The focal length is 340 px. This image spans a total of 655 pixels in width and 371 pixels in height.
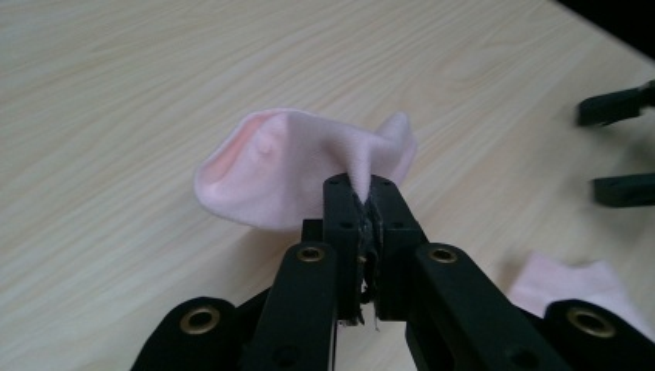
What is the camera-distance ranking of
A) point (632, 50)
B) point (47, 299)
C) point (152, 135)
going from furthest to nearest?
point (632, 50) > point (152, 135) > point (47, 299)

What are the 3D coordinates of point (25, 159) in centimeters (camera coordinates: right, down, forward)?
(-17.6, -1.5, 19.3)

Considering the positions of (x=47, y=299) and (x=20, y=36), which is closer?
(x=47, y=299)

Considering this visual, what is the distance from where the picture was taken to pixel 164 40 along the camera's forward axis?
0.257 meters

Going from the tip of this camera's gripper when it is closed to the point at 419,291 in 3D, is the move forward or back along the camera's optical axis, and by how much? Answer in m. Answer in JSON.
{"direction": "back", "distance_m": 0.043}

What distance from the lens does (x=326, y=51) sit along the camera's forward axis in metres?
0.278

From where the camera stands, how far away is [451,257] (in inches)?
2.83

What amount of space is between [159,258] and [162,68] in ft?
0.471

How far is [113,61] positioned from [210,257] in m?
0.168

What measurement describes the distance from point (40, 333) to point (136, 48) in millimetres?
195

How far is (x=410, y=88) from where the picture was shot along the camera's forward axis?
270 millimetres

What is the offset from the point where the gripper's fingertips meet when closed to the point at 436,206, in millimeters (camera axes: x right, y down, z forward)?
(61, 6, 105)

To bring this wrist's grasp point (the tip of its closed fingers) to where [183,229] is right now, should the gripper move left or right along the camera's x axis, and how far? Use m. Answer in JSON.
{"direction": "left", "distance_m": 0.090}

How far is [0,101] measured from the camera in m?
0.210

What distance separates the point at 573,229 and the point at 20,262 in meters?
0.327

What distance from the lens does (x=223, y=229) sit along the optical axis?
0.190 metres

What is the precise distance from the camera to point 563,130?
0.274 m

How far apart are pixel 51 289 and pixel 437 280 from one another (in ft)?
0.614

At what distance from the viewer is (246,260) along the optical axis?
0.183 m

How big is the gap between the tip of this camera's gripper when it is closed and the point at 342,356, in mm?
94

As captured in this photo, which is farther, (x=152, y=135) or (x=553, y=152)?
(x=553, y=152)

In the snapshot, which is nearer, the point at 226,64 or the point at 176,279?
the point at 176,279

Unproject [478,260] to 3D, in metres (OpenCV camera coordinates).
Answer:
(0.092, 0.046, 0.204)

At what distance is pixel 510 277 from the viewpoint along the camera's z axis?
20.2cm

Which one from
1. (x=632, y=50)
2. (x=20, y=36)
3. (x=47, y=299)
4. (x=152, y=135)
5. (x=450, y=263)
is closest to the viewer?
(x=450, y=263)

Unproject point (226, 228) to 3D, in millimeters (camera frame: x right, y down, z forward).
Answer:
(-58, 24, 191)

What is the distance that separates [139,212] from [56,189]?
4.9 centimetres
